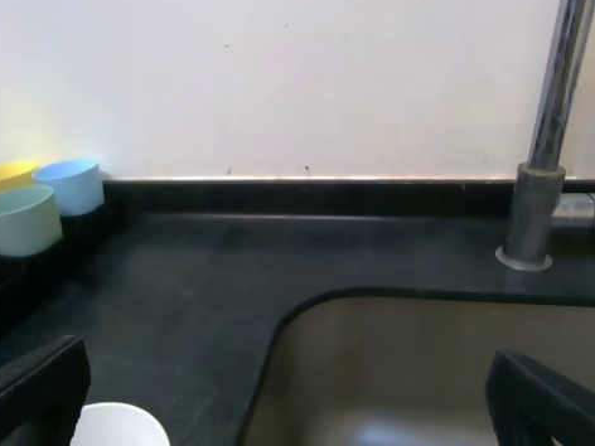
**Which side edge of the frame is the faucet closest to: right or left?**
right

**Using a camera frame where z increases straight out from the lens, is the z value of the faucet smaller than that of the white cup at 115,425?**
no

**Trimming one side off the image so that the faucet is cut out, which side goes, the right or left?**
right

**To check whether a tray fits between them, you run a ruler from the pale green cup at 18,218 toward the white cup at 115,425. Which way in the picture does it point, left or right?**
right

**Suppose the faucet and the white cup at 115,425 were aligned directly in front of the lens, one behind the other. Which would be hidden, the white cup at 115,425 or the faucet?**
the faucet

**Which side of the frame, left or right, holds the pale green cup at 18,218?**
left

